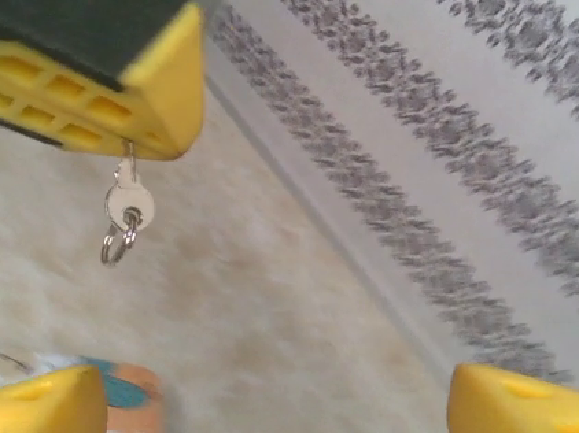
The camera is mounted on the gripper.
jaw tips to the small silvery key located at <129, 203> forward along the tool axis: 5.9 cm.
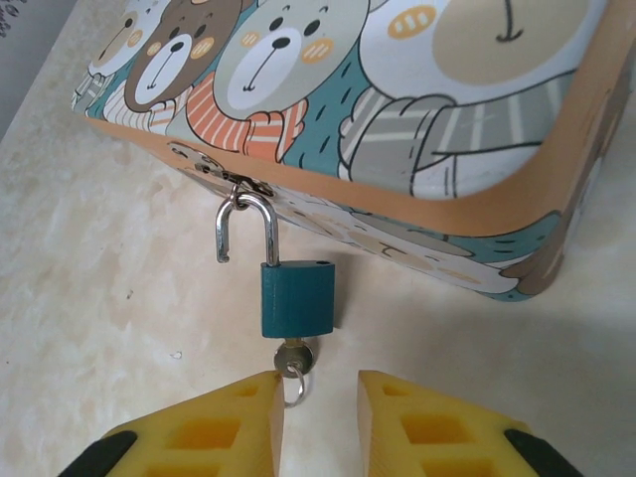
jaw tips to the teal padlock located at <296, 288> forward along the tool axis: 3.8 cm.
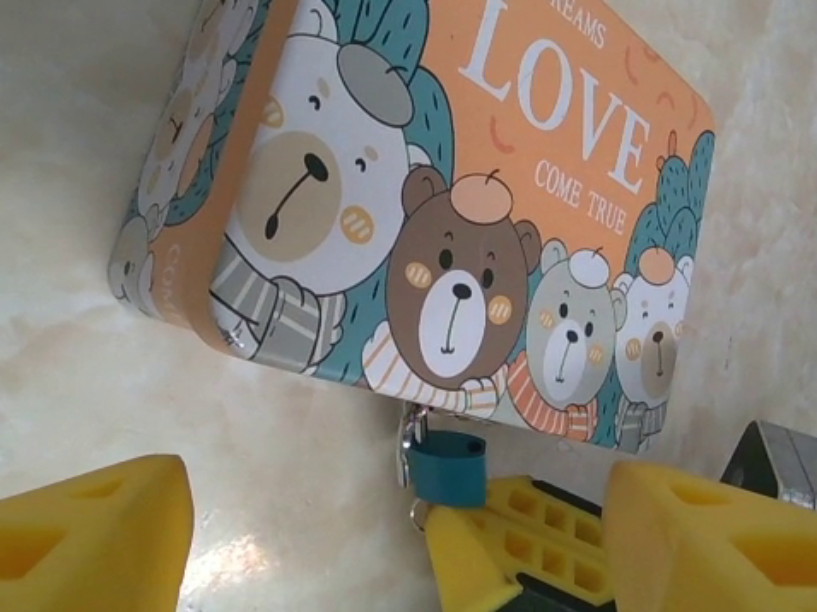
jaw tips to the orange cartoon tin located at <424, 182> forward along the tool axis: 8.1 cm.
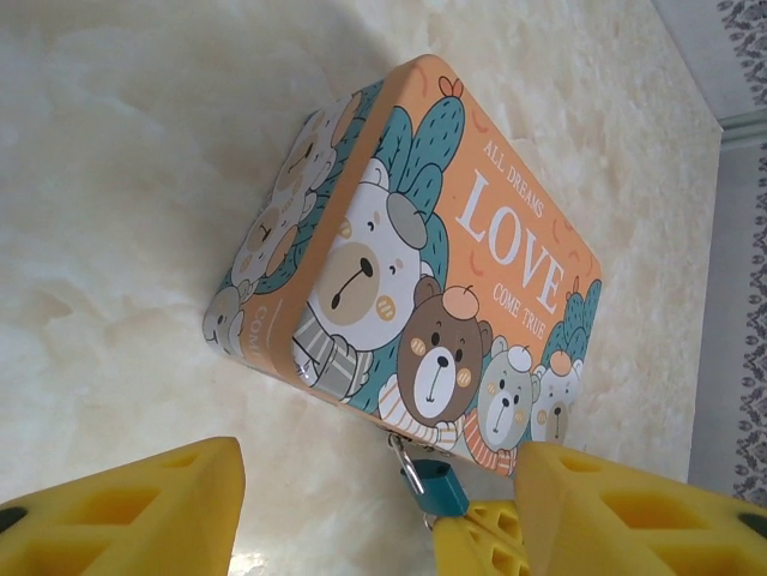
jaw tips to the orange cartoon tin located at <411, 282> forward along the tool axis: 8.0 cm.
